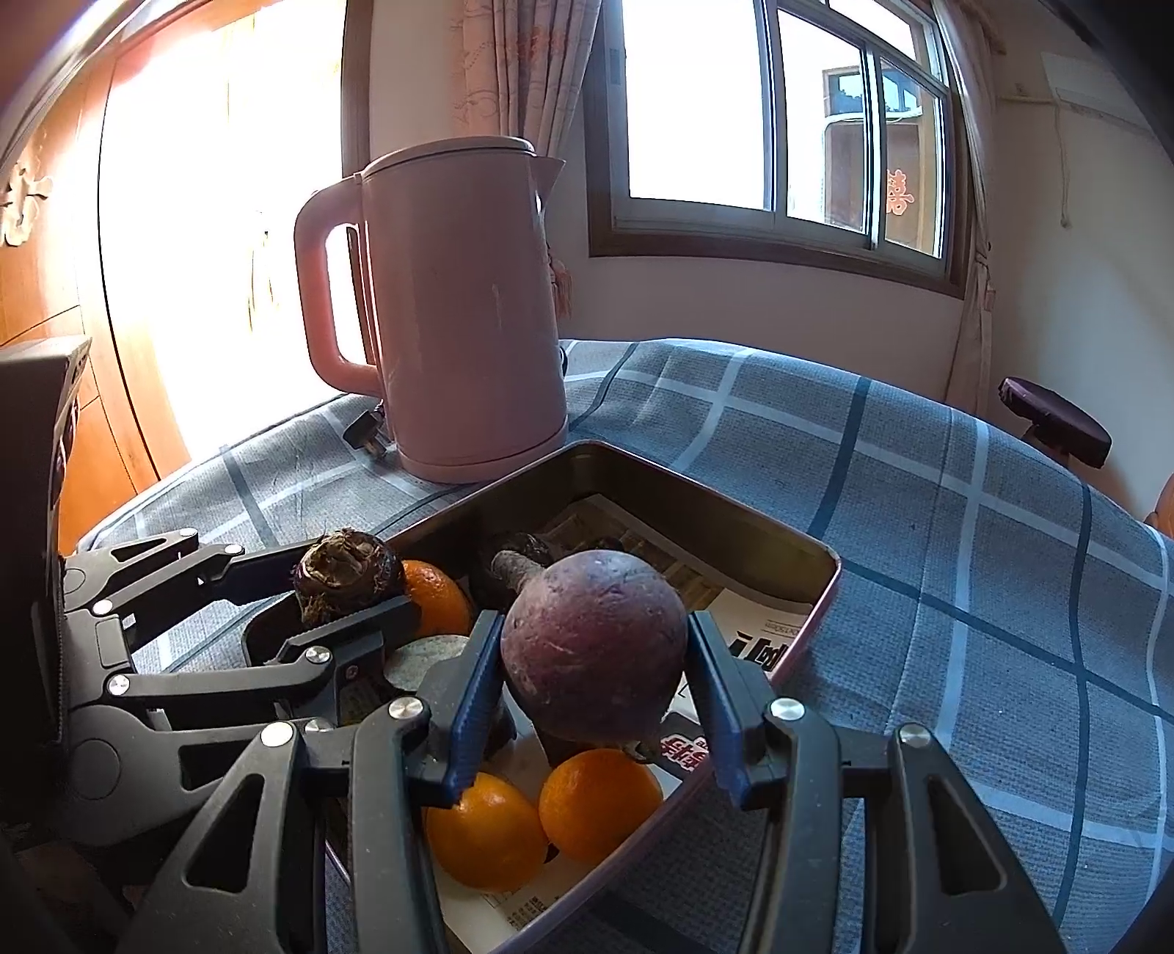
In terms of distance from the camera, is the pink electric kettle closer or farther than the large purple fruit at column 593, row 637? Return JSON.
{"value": "farther"}
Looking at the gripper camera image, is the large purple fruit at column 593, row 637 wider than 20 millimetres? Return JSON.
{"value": true}
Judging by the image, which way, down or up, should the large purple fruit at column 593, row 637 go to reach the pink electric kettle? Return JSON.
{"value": "up"}
